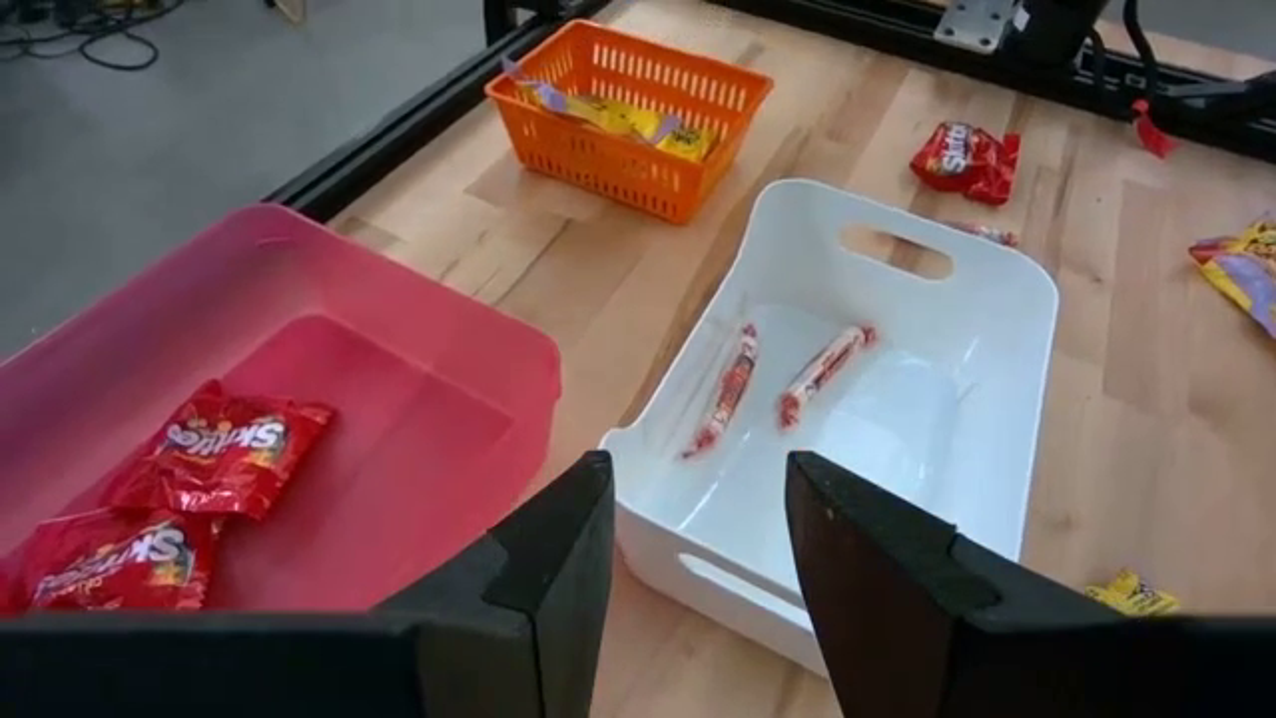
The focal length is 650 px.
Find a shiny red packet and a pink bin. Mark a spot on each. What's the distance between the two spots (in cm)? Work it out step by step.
Shiny red packet: at (963, 162), depth ≈ 43.7 cm
Pink bin: at (272, 308), depth ≈ 33.8 cm
Difference across the image ≈ 42.8 cm
Depth difference = 43.7 − 33.8 = 9.9 cm
Distance = √(difference across the image² + depth difference²) = √(42.8² + 9.9²) = 43.9 cm
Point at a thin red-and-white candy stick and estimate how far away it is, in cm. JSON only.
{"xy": [858, 338], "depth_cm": 34.5}
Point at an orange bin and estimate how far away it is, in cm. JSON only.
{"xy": [591, 60], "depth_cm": 46.4}
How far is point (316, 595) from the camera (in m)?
0.265
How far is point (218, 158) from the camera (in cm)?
177.8
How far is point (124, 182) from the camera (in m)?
1.702
